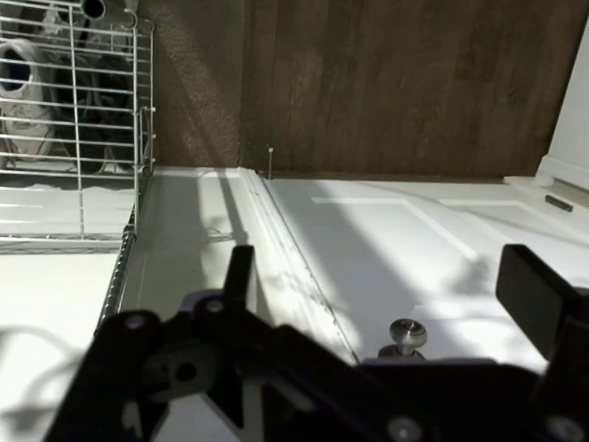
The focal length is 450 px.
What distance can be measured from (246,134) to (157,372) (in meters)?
1.430

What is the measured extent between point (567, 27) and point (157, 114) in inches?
56.81

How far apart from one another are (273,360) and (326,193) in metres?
1.335

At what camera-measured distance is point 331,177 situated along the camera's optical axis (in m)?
1.586

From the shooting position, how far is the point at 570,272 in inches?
40.90

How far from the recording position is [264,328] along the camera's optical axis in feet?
0.339

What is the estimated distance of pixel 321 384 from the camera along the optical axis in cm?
8.2

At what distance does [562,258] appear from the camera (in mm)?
1117

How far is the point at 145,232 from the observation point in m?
0.971

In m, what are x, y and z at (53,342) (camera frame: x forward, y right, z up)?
(0.600, -0.321, -0.162)

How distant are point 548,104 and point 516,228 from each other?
26.82 inches

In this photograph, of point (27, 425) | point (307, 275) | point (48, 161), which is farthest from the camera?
point (48, 161)

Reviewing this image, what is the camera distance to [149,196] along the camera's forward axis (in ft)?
3.905

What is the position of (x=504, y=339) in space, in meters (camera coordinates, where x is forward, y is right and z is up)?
(0.746, 0.349, -0.196)

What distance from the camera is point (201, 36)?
52.52 inches

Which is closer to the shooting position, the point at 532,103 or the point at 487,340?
the point at 487,340

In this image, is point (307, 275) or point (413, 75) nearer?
point (307, 275)

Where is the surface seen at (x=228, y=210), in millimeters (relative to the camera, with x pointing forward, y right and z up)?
(1158, -170, 28)

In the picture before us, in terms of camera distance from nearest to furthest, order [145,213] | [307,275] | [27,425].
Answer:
[27,425]
[307,275]
[145,213]

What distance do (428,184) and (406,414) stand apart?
1.649 metres

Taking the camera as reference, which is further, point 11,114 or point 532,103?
point 532,103

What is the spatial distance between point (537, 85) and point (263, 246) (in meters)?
1.303

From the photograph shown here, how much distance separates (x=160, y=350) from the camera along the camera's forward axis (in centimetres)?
10.8
